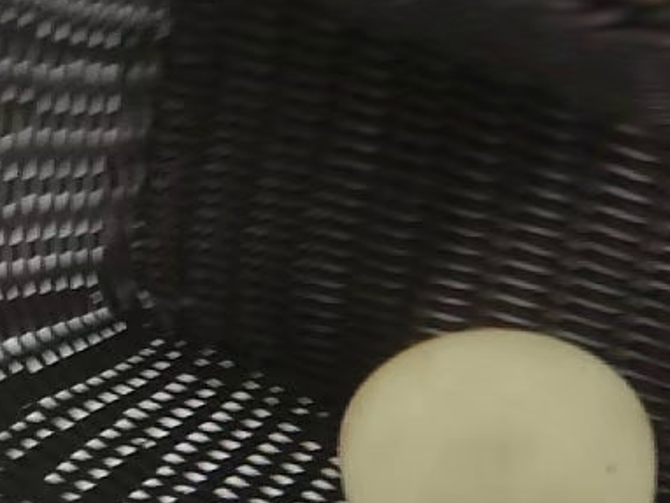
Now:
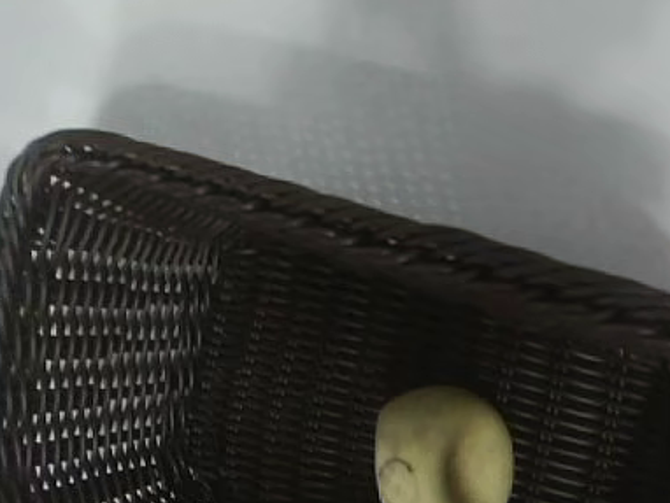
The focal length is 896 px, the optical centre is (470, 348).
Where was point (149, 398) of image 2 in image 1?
[80, 197]
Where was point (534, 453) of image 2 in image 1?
[618, 304]
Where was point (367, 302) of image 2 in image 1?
[390, 75]
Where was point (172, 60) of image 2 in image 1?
out of view
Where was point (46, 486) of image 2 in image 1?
out of view
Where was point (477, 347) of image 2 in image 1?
[549, 152]
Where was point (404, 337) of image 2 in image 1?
[442, 130]
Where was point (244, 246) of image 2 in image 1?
out of view
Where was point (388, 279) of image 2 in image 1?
[423, 42]
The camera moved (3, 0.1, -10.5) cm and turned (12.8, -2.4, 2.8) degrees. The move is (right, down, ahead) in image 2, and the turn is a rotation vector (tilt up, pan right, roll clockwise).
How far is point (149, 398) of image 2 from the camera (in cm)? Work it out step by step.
Match in image 1: (80, 197)
Lens distortion: small
Corrected for the turn = (80, 197) rotated by (-12.8, 2.4, -2.8) degrees = (126, 417)
Parallax in x = 126 - 149 = -23 px
Pixels from centre = 126 - 470 = -344 px
Depth = (focal length * move right - pixels from centre * move ahead) / parallax = (896 * 3 - (-344) * (-10.5)) / (-23) = (2688 - 3612) / (-23) = -924 / (-23) = 40.2 cm
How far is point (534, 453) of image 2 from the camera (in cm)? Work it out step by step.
Match in image 1: (618, 304)
Lens distortion: small
Corrected for the turn = (618, 304) rotated by (-12.8, 2.4, -2.8) degrees = (662, 498)
Parallax in x = 662 - 534 = 128 px
Pixels from centre = 662 - 470 = 192 px
Depth = (focal length * move right - pixels from centre * move ahead) / parallax = (896 * 3 - 192 * (-10.5)) / 128 = (2688 - (-2016)) / 128 = 4704 / 128 = 36.8 cm
